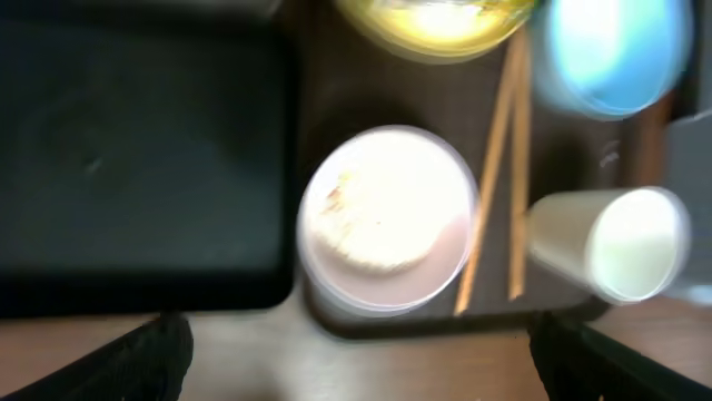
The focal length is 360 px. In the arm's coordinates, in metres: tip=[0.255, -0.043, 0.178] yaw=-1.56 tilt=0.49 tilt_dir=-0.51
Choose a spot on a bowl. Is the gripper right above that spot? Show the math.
Bowl: pixel (369, 294)
Where the gripper would land: (299, 244)
Offset right in the image ≈ 0.049 m
Offset up in the image ≈ -0.038 m
Image right, in the arm's axes = (cos(yaw), sin(yaw)) = (cos(-1.56), sin(-1.56)) = (0.011, -1.000)
Image up, in the arm's axes = (-sin(yaw), cos(yaw)) = (1.000, 0.011)
Move = offset right · image right + offset up · image up = 0.049 · (0.011, -1.000) + (-0.038) · (1.000, 0.011) = (-0.037, -0.049) m
New position = tip + move = (0.255, -0.043) + (-0.037, -0.049) = (0.218, -0.092) m
Distance to move = √((-0.037)² + (-0.049)²) = 0.061 m
Lined up (within 0.02 m)? 0.061 ≥ 0.02, so no
